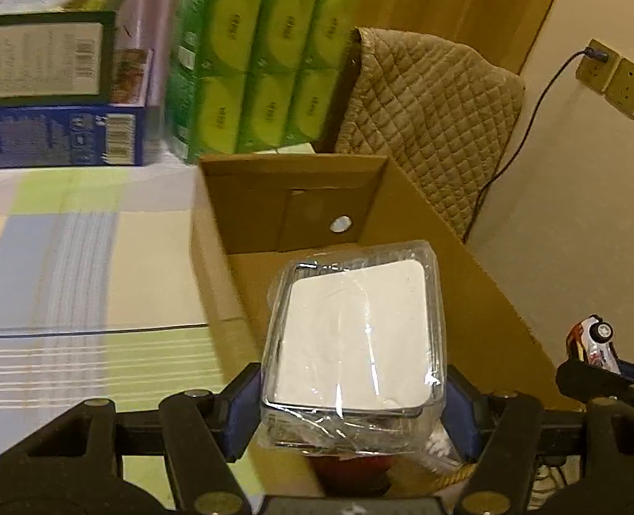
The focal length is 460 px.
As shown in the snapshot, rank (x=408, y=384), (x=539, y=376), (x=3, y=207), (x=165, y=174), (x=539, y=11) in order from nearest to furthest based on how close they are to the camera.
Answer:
(x=408, y=384)
(x=539, y=376)
(x=3, y=207)
(x=165, y=174)
(x=539, y=11)

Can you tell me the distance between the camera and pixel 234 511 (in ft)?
0.193

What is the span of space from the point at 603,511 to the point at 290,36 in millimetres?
629

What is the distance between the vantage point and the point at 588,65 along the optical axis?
70.7 centimetres

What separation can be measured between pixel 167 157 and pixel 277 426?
0.561 m

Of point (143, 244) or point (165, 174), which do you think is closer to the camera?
point (143, 244)

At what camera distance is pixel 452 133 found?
2.853ft

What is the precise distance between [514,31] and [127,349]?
2.935 ft

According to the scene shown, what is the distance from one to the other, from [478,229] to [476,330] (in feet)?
2.352

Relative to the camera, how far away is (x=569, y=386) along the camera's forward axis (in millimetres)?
194

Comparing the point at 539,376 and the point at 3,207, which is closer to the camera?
the point at 539,376

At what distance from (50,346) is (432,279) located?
1.205ft

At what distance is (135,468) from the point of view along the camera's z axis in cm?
31.4

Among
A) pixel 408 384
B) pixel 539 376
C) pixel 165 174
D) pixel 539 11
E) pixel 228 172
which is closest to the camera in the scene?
pixel 408 384

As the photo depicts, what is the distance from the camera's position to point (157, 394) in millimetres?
371

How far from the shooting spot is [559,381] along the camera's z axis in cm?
20.0

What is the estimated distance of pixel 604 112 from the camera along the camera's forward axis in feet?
2.288

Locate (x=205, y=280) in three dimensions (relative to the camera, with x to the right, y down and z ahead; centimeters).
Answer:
(-10.2, 2.0, 41.1)

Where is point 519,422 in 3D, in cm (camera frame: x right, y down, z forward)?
(4.1, 3.4, 8.3)

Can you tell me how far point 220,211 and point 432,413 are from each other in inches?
14.71

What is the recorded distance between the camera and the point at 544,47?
2.650 ft

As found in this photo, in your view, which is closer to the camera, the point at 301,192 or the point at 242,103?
the point at 301,192

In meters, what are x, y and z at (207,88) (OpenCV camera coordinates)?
(-0.144, -0.218, 0.556)
